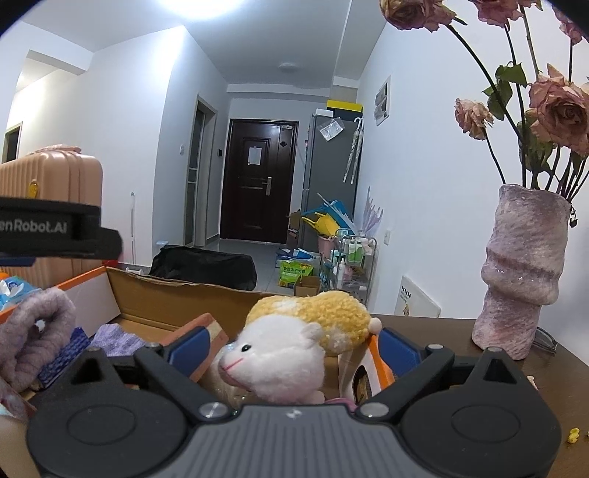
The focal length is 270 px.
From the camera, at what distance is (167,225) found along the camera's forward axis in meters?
2.80

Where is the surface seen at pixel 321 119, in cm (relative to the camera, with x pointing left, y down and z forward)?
(-28.1, -154.1, 259.7)

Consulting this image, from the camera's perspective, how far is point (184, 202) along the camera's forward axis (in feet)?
10.56

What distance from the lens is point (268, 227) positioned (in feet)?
15.31

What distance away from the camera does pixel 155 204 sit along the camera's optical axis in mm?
2445

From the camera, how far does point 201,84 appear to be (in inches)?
111.31

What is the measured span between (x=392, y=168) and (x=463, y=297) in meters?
1.15

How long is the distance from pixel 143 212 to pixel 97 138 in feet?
3.64

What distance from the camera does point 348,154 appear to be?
268.7 cm

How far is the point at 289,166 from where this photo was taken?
14.360 feet

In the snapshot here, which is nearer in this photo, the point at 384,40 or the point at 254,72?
the point at 384,40

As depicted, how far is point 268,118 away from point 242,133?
1.638 ft

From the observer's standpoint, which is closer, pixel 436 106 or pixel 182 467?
pixel 182 467

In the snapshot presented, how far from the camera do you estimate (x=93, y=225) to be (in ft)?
0.28

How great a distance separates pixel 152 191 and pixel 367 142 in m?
2.12

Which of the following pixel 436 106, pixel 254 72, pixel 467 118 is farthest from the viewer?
pixel 254 72

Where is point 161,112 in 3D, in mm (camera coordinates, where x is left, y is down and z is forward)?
(1310, -1499, 2146)

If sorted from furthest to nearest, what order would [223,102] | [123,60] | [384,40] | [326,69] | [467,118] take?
1. [223,102]
2. [326,69]
3. [123,60]
4. [384,40]
5. [467,118]

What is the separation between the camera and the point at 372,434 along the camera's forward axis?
48mm

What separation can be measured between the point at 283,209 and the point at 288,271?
223.2cm

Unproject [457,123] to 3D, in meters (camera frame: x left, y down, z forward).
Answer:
(-0.622, -0.547, 0.812)

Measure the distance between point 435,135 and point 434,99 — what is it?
0.20 m

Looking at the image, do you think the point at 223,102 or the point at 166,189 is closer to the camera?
the point at 166,189
